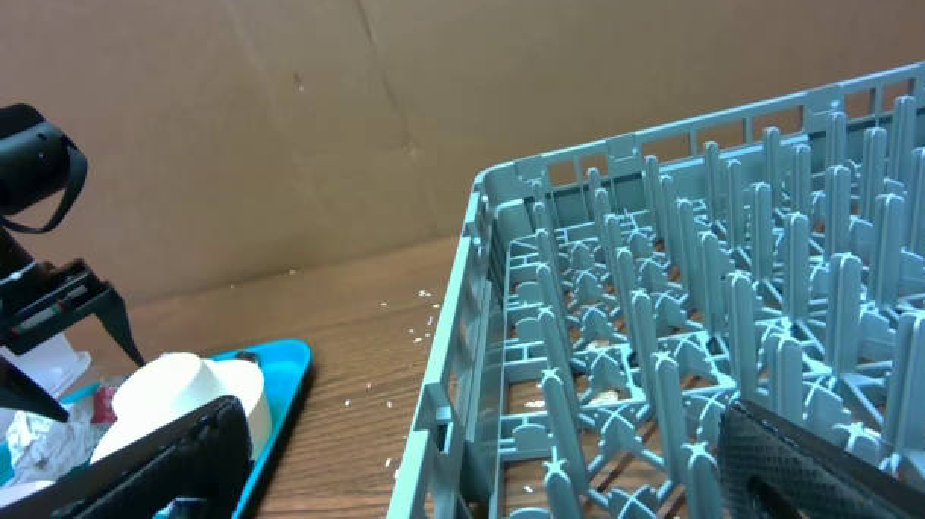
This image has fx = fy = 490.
**Quick check: fingertips to the teal tray at (284, 354), along the approach axis, how far? Answer in a sentence.**
The teal tray at (284, 354) is 0.312m ahead.

**How far laterally do the gripper fingers have to travel to be aligned with the teal tray at (284, 354)? Tell me briefly.**
Maybe 0.191m to the left.

